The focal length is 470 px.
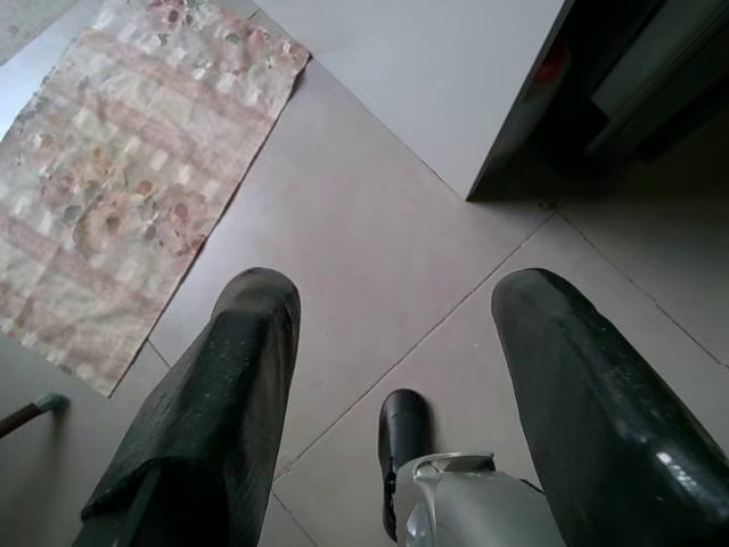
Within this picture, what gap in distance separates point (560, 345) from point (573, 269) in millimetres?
643

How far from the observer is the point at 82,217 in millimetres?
719

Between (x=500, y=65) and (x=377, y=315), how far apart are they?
382 millimetres

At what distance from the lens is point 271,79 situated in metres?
0.73

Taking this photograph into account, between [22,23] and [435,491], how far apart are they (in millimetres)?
1038

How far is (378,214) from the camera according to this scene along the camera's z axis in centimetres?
68.9

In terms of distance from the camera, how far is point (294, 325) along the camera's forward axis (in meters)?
0.10

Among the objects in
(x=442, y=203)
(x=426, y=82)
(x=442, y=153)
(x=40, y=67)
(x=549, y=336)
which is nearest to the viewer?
(x=549, y=336)

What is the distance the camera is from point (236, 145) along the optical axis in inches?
28.28

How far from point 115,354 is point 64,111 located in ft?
1.33

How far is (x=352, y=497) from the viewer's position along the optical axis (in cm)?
63.8

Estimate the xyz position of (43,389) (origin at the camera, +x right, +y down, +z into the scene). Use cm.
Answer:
(-48.2, 16.8, 68.7)

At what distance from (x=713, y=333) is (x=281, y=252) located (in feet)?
2.03

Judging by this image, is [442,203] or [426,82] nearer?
[426,82]

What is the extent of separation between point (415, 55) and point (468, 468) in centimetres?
39.1

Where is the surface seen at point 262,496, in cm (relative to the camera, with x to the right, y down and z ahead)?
(-1.6, 3.4, 7.2)

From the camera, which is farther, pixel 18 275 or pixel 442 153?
pixel 18 275

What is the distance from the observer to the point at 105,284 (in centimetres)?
70.2

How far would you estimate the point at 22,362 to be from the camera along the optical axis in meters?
0.69

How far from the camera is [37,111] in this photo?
75.1 centimetres

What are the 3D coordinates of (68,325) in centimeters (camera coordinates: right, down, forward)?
(-45.1, 7.5, 69.7)

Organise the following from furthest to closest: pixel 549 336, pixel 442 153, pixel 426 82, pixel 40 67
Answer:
pixel 40 67
pixel 442 153
pixel 426 82
pixel 549 336
